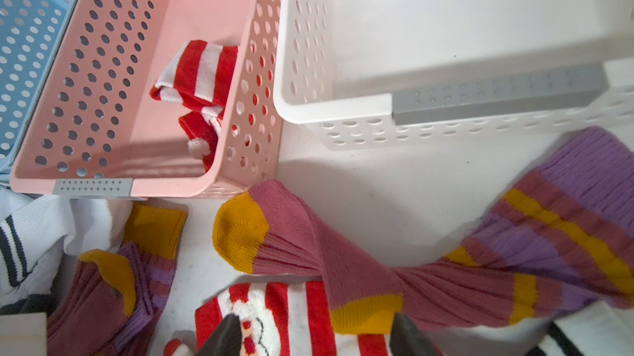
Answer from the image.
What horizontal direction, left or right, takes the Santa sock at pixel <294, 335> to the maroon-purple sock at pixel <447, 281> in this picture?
right
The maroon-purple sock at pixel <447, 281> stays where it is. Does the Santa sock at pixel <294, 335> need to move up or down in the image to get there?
up
